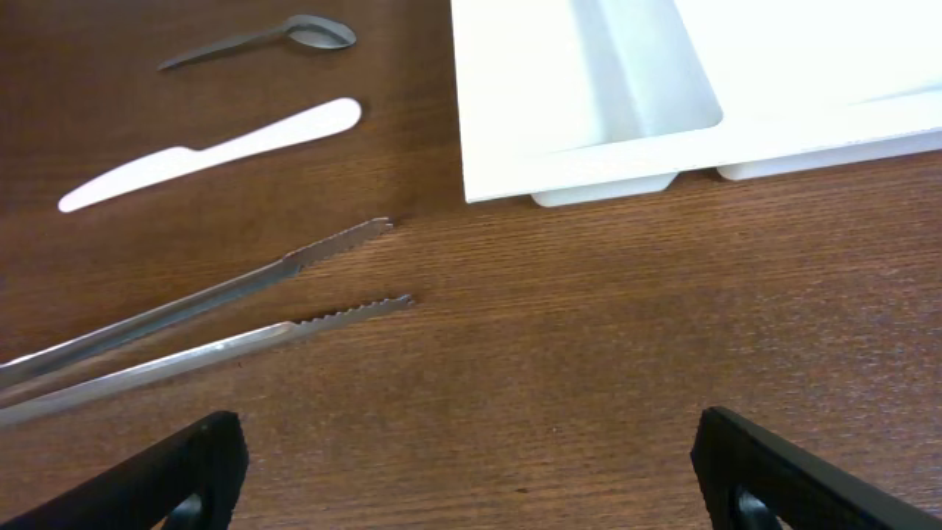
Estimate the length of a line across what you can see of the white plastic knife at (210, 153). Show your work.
True size ≈ 17.5 cm
Endpoints: (63, 196), (361, 109)
Size in pixels = sqrt((361 - 63)^2 + (196 - 109)^2) = 310 px
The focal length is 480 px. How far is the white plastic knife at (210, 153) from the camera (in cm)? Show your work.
Depth = focal length * true size / size in pixels = 480 * 17.5 / 310 = 27.1 cm
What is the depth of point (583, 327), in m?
0.184
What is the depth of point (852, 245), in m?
0.181
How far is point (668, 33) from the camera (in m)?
0.210
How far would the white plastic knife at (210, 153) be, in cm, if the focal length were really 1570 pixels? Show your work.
Depth = focal length * true size / size in pixels = 1570 * 17.5 / 310 = 88.6 cm
